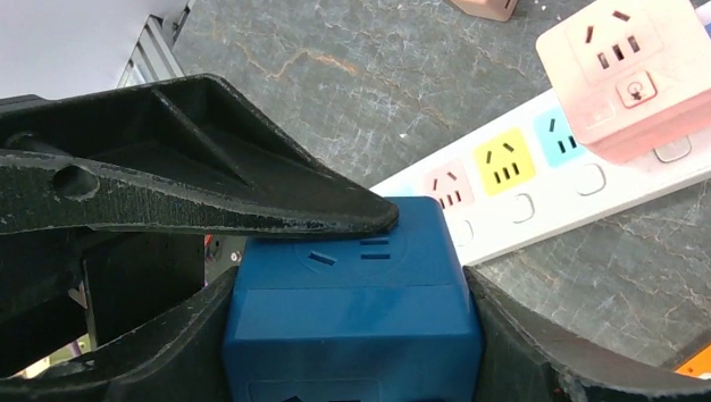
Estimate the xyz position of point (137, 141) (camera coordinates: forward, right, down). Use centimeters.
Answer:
(14.5, -6.4, -1.7)

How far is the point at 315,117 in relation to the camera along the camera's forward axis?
45.9 centimetres

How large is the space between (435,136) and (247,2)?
0.299 m

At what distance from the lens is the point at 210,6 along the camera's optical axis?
0.591 meters

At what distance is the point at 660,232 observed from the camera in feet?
0.885

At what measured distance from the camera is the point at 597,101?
0.213m

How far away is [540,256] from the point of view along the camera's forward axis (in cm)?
31.2

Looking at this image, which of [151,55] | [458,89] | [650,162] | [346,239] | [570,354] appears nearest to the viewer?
[570,354]

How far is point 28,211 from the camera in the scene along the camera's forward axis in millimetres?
109

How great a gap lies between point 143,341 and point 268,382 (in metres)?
0.033

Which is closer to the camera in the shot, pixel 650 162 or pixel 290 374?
pixel 290 374

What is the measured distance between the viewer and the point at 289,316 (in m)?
0.110

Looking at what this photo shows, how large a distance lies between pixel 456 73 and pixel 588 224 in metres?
0.145

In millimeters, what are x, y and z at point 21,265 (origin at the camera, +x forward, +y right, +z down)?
(136, -93, 18)

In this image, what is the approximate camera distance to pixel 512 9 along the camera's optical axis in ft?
1.103

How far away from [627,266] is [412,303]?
0.720ft

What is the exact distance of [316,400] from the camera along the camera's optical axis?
0.376 feet

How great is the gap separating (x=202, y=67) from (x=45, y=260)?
1.622ft

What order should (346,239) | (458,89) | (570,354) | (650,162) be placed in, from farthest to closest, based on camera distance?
(458,89)
(650,162)
(346,239)
(570,354)

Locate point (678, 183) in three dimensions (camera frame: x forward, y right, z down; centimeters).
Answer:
(24.5, 16.3, -0.9)

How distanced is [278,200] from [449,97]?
0.864 feet

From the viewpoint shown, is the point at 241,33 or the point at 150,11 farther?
the point at 150,11

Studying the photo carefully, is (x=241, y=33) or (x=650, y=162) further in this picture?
(x=241, y=33)
